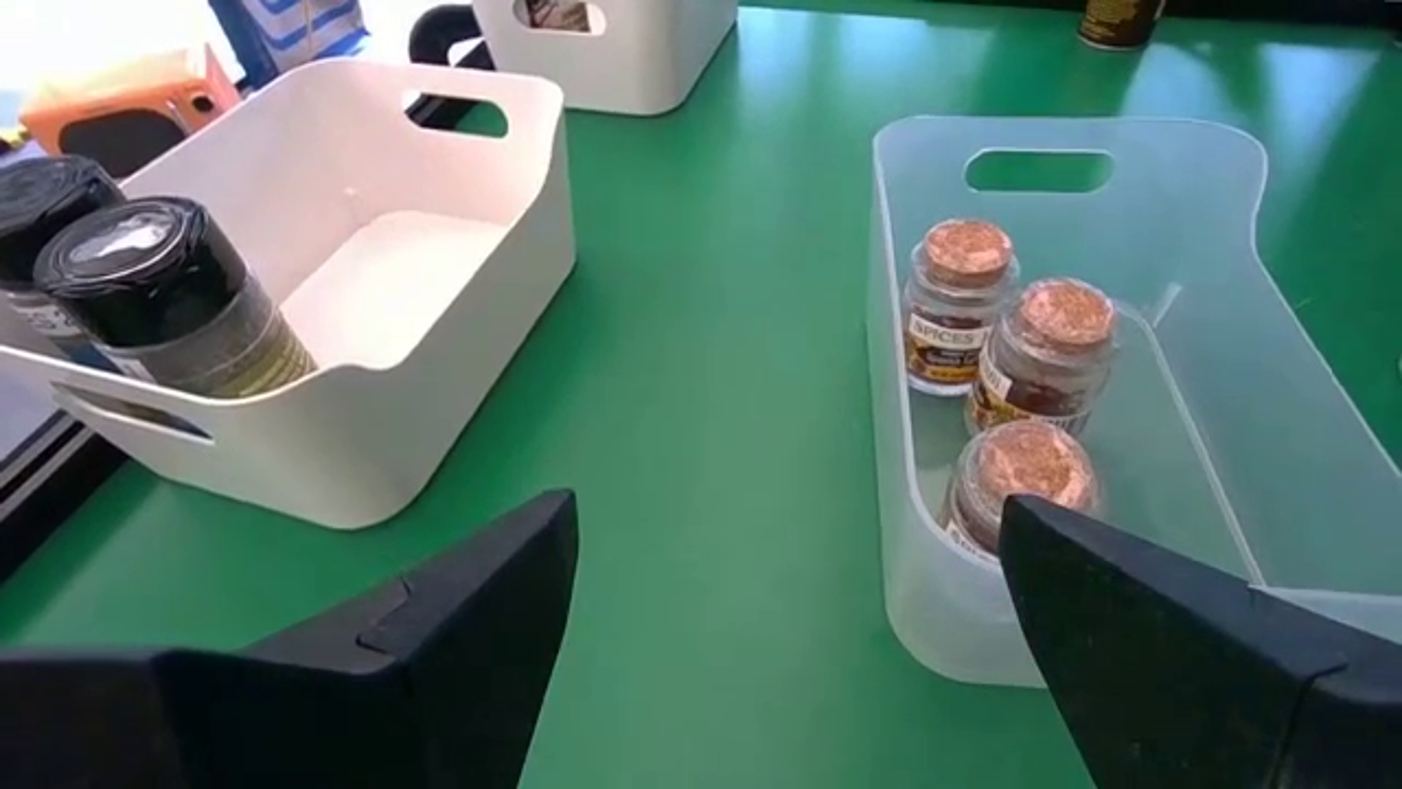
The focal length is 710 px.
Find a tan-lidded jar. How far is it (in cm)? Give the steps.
Pixel: (960, 281)
Endpoints: (938, 393), (973, 219)
Size in pixels = sqrt((973 - 938)^2 + (393 - 219)^2) = 177 px
Actual size ≈ 6.4 cm
Distance = focal length * actual size / size in pixels = 710 * 6.4 / 177 = 25.7 cm
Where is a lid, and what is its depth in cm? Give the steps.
Pixel: (143, 270)
Endpoints: (96, 212), (185, 334)
Size in pixels = sqrt((185 - 96)^2 + (334 - 212)^2) = 151 px
Actual size ≈ 4.4 cm
Distance = focal length * actual size / size in pixels = 710 * 4.4 / 151 = 20.7 cm
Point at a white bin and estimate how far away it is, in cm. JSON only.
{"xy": [397, 222], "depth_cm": 37.3}
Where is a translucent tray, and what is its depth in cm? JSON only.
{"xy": [1249, 472], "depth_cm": 24.1}
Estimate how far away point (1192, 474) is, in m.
0.26
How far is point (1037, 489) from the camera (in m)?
0.19
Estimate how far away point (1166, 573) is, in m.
0.08
